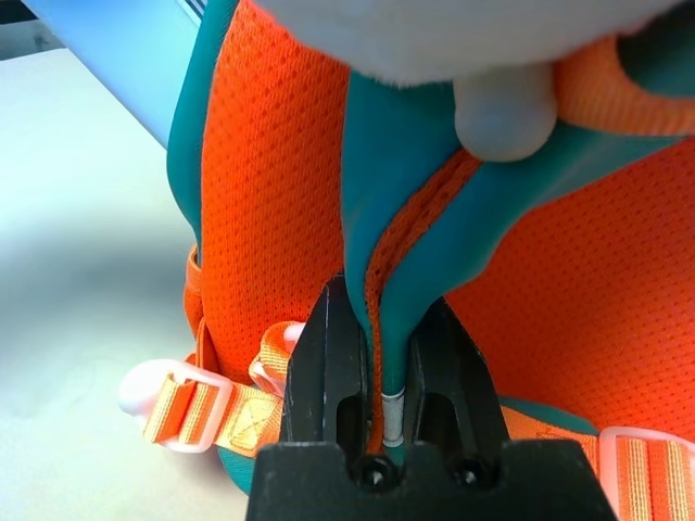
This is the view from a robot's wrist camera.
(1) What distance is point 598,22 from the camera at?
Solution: Point 598,22 sits about 5.4 centimeters away.
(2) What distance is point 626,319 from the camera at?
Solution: Point 626,319 sits about 11.3 centimeters away.
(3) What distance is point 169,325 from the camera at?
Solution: Point 169,325 sits about 26.4 centimeters away.
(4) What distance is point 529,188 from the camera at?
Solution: Point 529,188 sits about 7.4 centimeters away.
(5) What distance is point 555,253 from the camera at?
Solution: Point 555,253 sits about 10.8 centimeters away.
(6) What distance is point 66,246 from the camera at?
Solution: Point 66,246 sits about 31.4 centimeters away.
